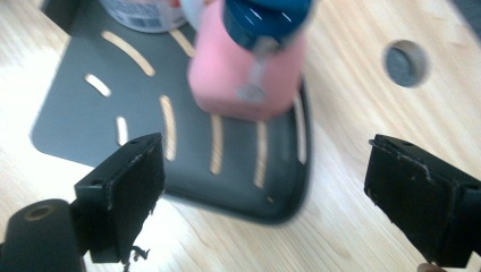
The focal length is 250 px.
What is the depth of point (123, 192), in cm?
6.6
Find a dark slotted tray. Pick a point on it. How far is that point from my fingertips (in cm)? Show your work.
Where the fingertips would meet: at (259, 149), depth ≈ 11.2 cm
Dark slotted tray: at (74, 133), depth ≈ 20.3 cm
Forward = object depth - fingertip depth = 20.3 - 11.2 = 9.1 cm
Right of the fingertips ≈ -14.6 cm
Down from the fingertips ≈ -0.8 cm
Distance = √(forward² + right² + down²) = √(9.1² + (-14.6)² + (-0.8)²) = 17.2 cm
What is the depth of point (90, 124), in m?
0.206
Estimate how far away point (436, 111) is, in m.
0.248
